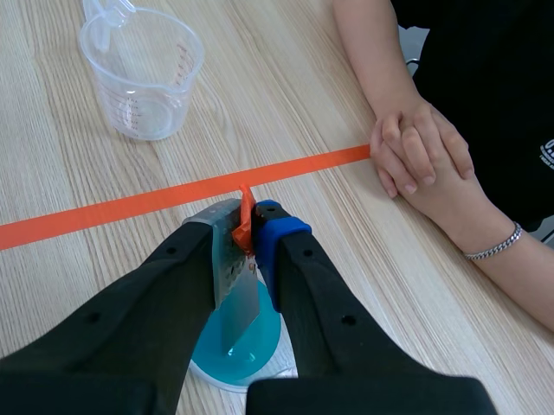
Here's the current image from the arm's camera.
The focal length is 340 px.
(1) The spot at pixel (112, 300) and the blue liquid @ (238, 345): which is further from the camera?
a) the spot at pixel (112, 300)
b) the blue liquid @ (238, 345)
Solution: b
(2) What distance separates the spot at pixel (159, 81) from the camera?
a) 58.2 cm
b) 35.2 cm
c) 21.2 cm
Solution: b
(3) How much farther from the camera is the spot at pixel (302, 137) than the spot at pixel (113, 316)?
a) 16.8 cm
b) 69.9 cm
c) 34.3 cm
d) 8.3 cm
Solution: c
(4) Camera-wise, the spot at pixel (352, 57) or the spot at pixel (352, 271), which is closer?
a) the spot at pixel (352, 271)
b) the spot at pixel (352, 57)
Solution: a
